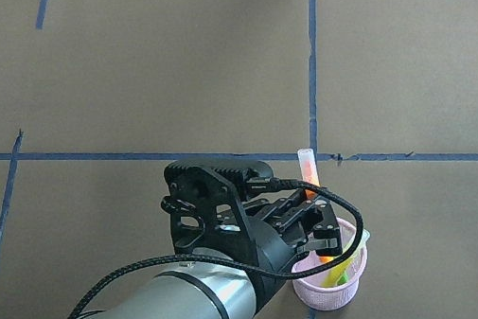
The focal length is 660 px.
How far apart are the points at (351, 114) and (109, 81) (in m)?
0.345
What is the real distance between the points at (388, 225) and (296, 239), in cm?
31.5
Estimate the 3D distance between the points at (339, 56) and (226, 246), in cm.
53.2
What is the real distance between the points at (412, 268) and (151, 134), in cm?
39.6
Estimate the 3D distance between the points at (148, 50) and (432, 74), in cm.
41.1
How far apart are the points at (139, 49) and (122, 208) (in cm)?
25.1
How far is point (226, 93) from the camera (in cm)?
93.1
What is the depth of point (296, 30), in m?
0.972
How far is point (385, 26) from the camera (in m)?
0.976
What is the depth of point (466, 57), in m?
0.956
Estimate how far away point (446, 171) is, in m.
0.892
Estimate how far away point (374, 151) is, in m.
0.900
